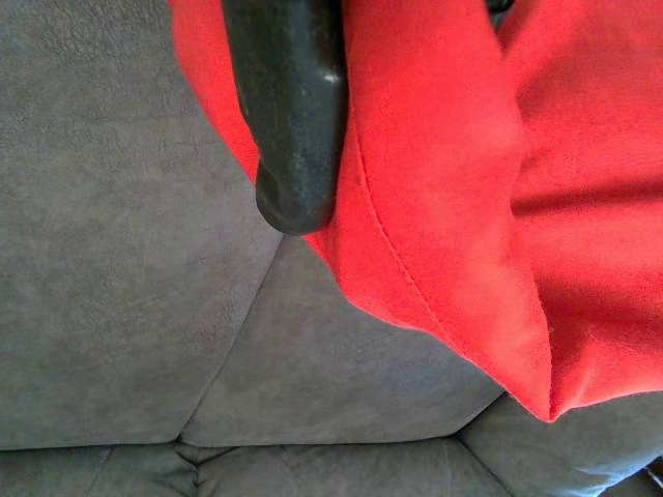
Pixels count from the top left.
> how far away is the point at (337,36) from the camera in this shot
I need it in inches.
Close to 2.2 in.
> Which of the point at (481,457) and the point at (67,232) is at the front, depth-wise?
I'd say the point at (67,232).
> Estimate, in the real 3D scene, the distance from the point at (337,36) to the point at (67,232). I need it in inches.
About 11.6 in, straight-line.
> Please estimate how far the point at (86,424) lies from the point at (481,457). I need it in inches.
Looks like 24.1 in.
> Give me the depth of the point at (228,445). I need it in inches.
About 21.4 in.
